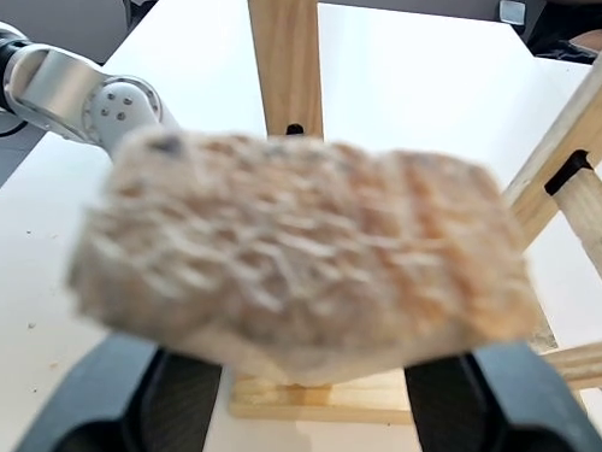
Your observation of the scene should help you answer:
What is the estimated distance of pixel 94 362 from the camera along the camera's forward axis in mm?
61

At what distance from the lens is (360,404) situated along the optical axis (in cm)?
22.6

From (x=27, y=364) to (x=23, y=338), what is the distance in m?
0.02

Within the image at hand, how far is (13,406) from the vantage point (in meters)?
0.23

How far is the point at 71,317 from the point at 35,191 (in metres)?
0.16

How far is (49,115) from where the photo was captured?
0.27 meters

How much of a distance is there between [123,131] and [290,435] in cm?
23.4

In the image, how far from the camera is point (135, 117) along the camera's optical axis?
262 millimetres

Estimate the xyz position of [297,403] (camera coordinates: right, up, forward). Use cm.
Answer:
(-0.2, -11.3, 22.5)

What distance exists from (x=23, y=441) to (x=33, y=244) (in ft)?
1.07

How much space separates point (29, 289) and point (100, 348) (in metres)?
0.28

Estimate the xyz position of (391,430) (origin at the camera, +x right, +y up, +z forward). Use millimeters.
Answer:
(60, -135, 230)

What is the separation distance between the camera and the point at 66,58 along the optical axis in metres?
0.27

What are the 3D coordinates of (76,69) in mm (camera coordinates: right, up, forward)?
(-160, 111, 271)

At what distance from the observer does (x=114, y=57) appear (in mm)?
540

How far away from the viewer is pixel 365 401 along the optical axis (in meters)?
0.23

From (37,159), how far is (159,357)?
0.41m

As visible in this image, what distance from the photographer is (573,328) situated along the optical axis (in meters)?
0.29
